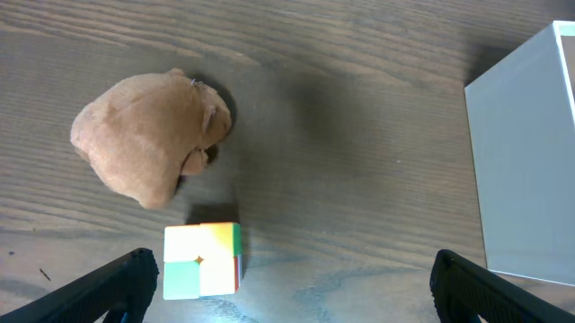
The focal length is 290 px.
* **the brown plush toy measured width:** 9.8 centimeters
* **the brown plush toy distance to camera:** 19.2 centimeters
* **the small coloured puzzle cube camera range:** 20.6 centimeters
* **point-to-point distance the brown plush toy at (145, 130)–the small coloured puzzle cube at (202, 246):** 8.8 centimeters
